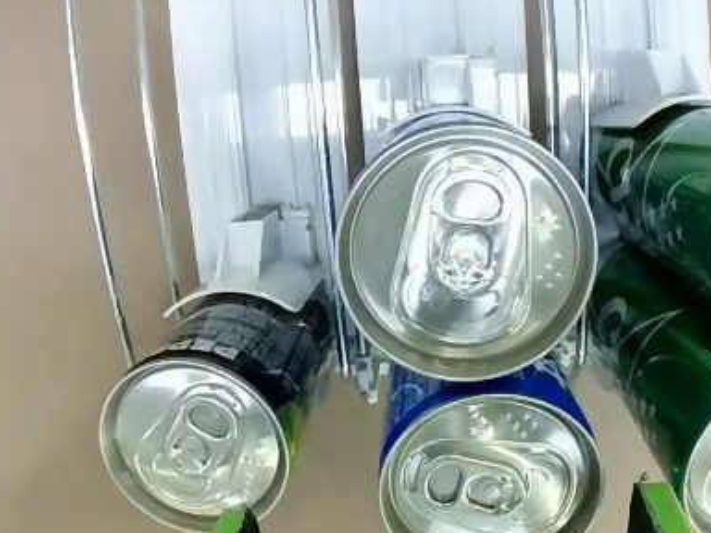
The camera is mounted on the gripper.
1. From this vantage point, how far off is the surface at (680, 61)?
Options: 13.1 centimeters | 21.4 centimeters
21.4 centimeters
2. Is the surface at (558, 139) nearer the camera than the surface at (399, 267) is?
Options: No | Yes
No
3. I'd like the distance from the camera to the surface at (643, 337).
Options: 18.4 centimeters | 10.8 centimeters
18.4 centimeters
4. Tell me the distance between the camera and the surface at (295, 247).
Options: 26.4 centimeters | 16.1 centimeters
26.4 centimeters
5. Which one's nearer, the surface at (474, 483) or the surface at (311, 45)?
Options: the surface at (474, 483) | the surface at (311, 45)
the surface at (474, 483)
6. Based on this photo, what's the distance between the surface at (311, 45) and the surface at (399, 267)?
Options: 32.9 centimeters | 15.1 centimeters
15.1 centimeters
